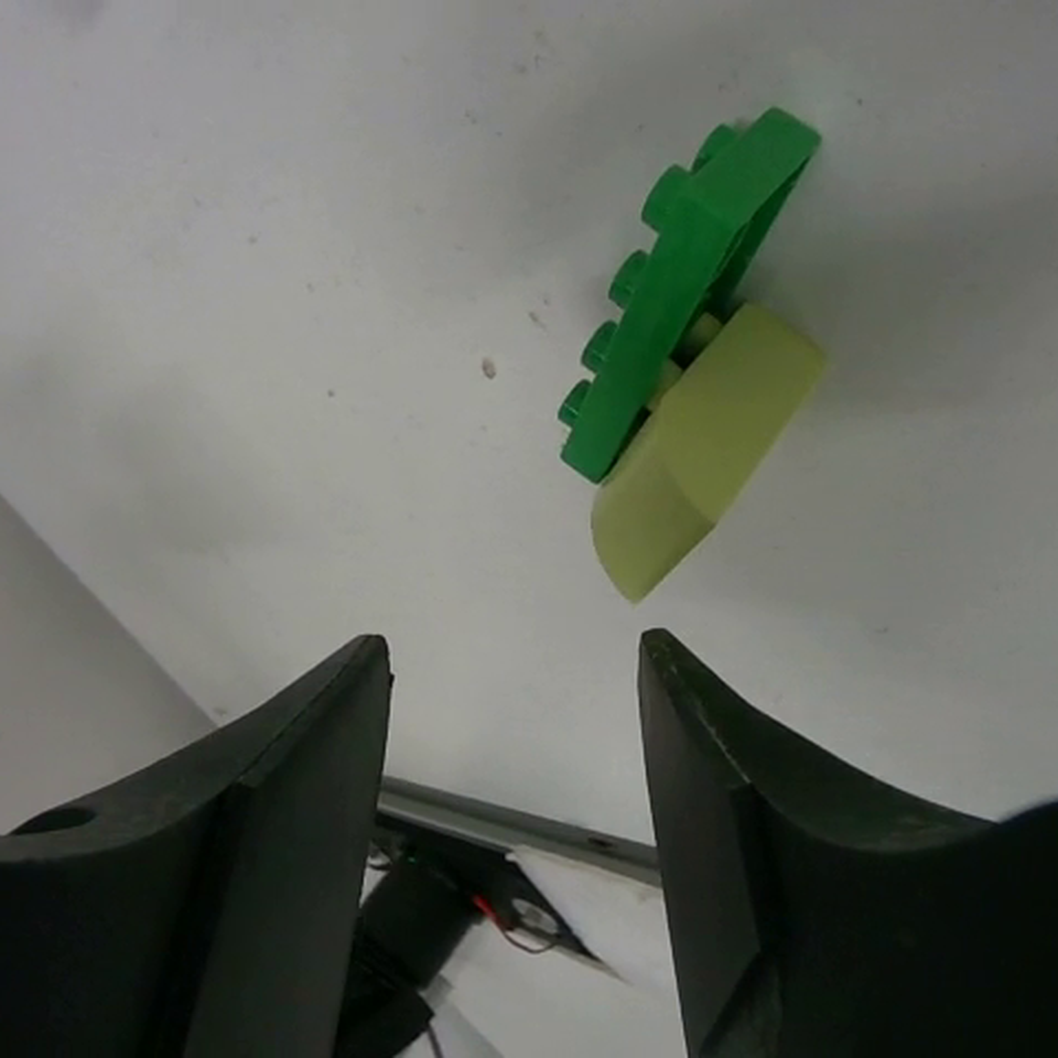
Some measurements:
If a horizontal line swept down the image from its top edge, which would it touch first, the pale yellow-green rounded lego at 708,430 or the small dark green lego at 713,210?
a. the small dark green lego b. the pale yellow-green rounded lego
a
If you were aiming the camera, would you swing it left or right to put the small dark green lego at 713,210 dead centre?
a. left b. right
b
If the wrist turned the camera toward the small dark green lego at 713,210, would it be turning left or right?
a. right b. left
a
